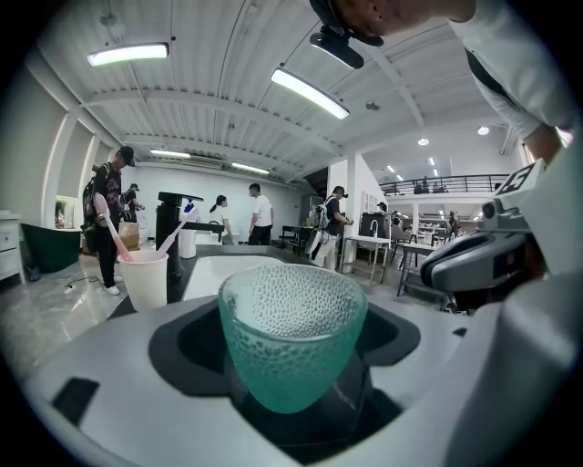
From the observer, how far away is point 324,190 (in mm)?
4778

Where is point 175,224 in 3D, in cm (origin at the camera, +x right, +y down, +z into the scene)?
(-24.4, -1.2, 23.9)

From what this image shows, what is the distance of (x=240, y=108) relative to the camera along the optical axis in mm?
1851

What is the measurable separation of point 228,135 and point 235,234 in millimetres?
3146

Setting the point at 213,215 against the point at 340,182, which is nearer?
the point at 213,215

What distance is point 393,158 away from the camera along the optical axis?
3237 millimetres

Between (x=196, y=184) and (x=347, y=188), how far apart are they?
4505 millimetres

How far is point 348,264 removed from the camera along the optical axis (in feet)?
8.328

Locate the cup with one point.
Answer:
[291, 333]

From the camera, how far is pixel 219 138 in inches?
115.15

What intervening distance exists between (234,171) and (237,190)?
0.700 m

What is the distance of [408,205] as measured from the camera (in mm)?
5881

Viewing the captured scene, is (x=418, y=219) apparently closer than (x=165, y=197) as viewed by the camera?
No

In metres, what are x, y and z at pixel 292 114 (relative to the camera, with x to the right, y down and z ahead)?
(0.029, -2.185, 2.135)

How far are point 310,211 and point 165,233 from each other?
4472 mm

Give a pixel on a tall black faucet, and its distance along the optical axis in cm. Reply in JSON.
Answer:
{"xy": [171, 225], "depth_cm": 23.4}

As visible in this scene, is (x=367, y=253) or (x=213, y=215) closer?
(x=213, y=215)

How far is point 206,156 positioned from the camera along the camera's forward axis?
3754 millimetres

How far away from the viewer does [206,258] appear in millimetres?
453
